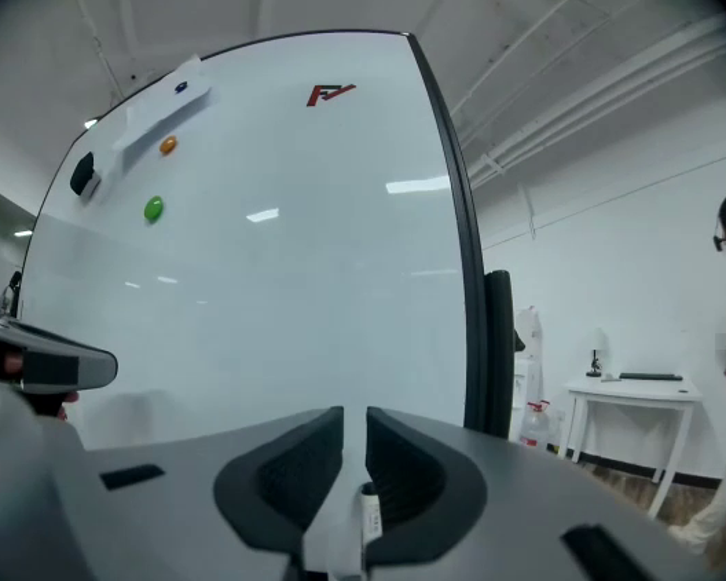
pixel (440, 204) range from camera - 0.186 meters.
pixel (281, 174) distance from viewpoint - 0.187 meters.
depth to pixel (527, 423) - 1.319 meters.
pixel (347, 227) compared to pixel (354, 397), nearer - Pixel (354, 397).
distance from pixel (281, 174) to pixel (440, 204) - 0.159 meters.
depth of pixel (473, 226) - 0.181 meters.
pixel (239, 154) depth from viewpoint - 0.193 meters.
